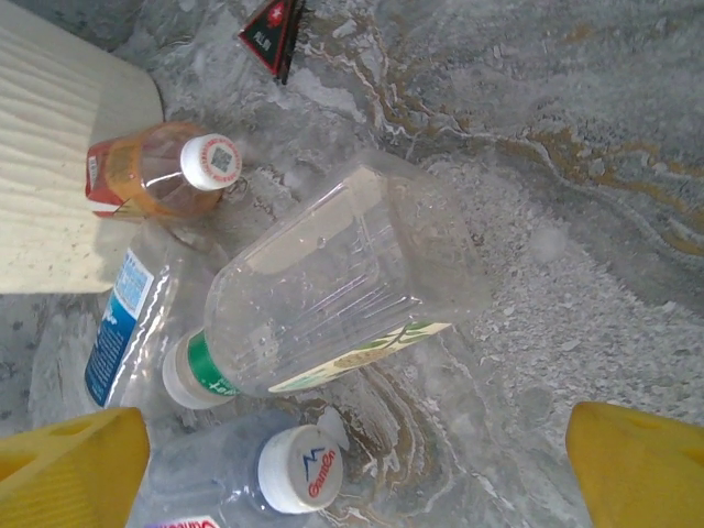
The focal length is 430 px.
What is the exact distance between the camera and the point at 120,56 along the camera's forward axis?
0.452 metres

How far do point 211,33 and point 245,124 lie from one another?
4.08 inches

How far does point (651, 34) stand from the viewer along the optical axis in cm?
13.4

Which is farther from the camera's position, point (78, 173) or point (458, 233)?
point (78, 173)

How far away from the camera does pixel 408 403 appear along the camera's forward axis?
0.177 m

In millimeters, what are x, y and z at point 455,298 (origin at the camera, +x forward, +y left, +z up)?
(137, -33, -11)

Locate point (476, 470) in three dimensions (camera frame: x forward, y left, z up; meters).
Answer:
(0.155, -0.045, -0.075)

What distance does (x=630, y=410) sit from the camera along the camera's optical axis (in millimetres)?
84

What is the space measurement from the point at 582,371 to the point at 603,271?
0.033 metres

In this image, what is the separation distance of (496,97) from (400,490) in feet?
0.530

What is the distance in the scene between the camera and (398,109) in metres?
0.197

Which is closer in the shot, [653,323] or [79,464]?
[79,464]

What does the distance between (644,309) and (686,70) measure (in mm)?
72

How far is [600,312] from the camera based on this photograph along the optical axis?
135 mm

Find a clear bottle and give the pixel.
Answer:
(331, 298)

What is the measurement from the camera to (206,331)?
0.178 meters

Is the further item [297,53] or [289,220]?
[297,53]

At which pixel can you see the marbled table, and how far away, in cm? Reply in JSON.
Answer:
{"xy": [572, 220], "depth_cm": 14.3}

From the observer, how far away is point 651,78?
0.434 ft
